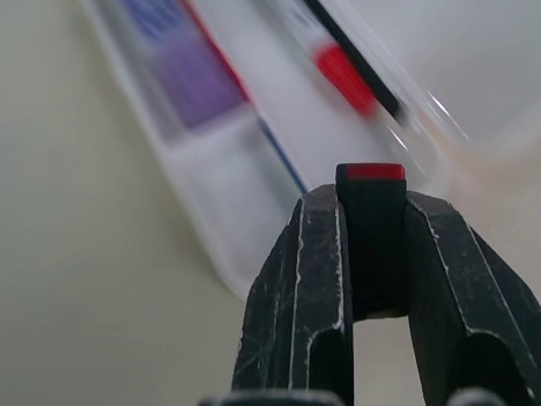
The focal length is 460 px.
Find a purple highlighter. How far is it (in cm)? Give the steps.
Pixel: (157, 30)
Edge pixels: (129, 49), (184, 10)
Size in the image = sqrt((184 - 129)^2 + (49 - 10)^2) = 67 px
Real size: about 2.9 cm
Distance from the camera = focal length * real size / size in the image = 460 * 2.9 / 67 = 19.9 cm
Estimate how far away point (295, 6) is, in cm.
20.0
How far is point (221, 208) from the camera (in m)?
0.166
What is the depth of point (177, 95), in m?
0.176
